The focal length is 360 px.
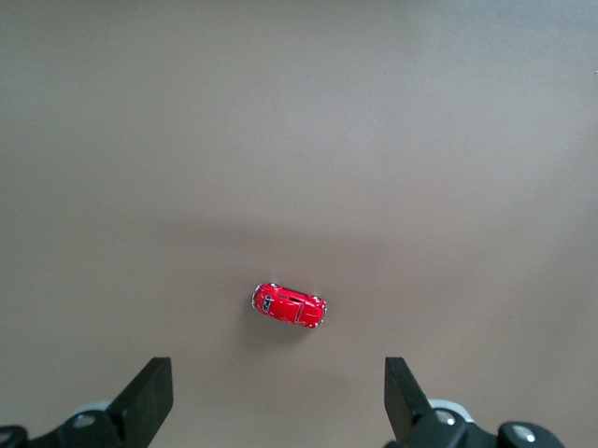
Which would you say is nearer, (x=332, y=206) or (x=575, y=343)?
(x=332, y=206)

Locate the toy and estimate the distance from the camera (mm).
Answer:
[290,307], 524 mm

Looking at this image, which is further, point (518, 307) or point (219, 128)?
point (518, 307)

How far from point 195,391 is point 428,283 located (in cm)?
41.0

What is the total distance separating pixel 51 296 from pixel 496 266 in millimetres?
689

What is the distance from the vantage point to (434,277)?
55.6 centimetres

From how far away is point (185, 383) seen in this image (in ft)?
1.908

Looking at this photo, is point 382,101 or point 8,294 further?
point 8,294

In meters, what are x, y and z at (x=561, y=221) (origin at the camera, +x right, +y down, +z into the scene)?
(0.392, -0.010, 0.543)

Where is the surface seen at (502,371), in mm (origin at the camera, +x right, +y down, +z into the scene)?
(324, 233, 580)

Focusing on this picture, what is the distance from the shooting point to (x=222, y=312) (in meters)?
0.563

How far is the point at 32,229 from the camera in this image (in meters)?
0.541

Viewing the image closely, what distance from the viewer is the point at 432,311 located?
0.564 metres

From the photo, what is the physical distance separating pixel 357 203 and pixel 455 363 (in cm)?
30.5

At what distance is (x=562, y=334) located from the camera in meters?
0.571

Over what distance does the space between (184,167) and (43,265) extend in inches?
10.58

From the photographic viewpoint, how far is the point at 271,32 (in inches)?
19.65

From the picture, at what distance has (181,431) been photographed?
595mm
